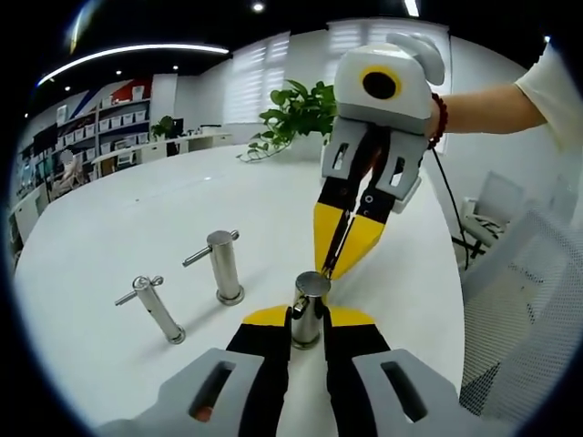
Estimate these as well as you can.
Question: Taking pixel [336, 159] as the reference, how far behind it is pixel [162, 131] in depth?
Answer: Something like 208.1 centimetres.

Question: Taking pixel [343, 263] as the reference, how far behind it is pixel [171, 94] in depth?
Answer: Something like 313.5 centimetres.

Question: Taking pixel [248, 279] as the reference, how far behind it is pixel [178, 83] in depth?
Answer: Something like 308.8 centimetres.

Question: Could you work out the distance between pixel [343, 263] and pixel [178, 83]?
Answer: About 589.3 centimetres apart.

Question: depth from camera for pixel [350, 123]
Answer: I'd say 14.2 centimetres.

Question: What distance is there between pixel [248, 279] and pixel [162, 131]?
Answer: Around 337.7 centimetres.

